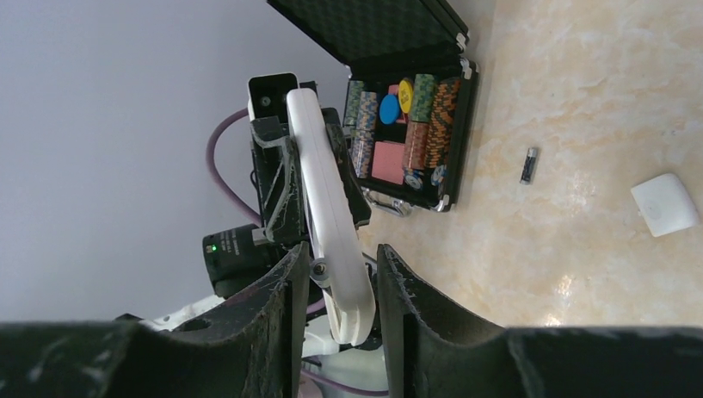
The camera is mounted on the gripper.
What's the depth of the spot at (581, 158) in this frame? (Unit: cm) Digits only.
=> 38.7
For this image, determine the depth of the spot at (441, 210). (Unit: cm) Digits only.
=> 51.4
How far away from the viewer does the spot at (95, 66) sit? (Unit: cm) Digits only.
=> 57.4
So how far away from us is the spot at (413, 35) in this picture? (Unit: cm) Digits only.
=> 52.2
